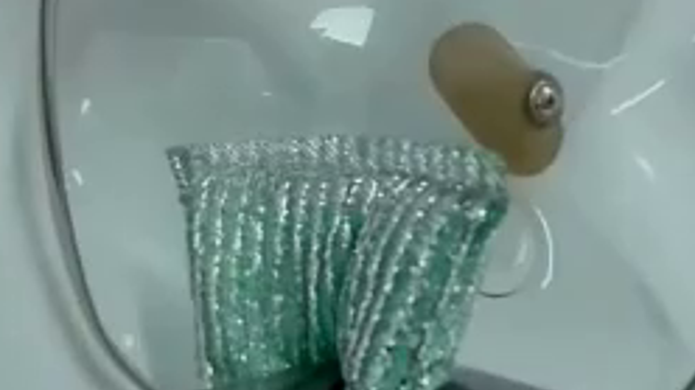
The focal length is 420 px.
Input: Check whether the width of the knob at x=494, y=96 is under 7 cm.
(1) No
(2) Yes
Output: 2
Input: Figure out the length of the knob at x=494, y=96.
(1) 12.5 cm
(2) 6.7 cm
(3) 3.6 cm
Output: 2
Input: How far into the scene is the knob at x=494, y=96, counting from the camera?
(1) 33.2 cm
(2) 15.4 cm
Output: 2
